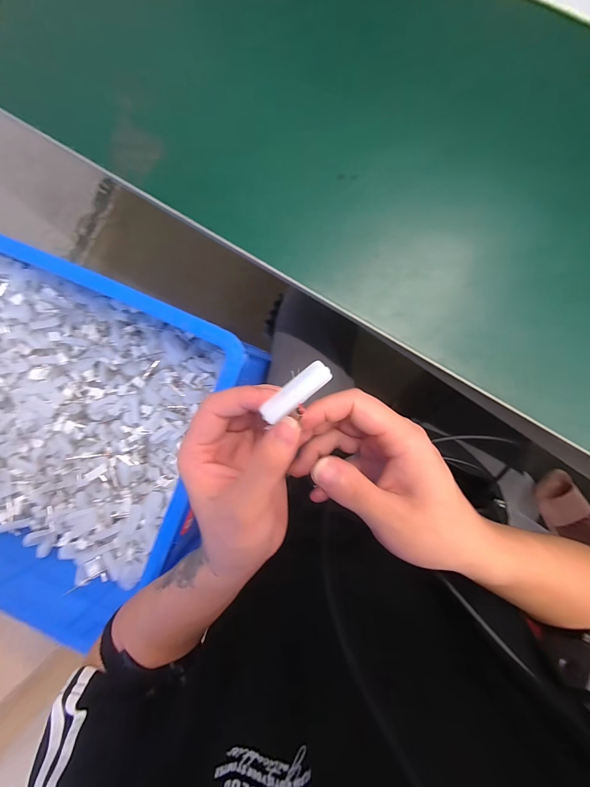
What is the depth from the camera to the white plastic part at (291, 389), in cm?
16.7
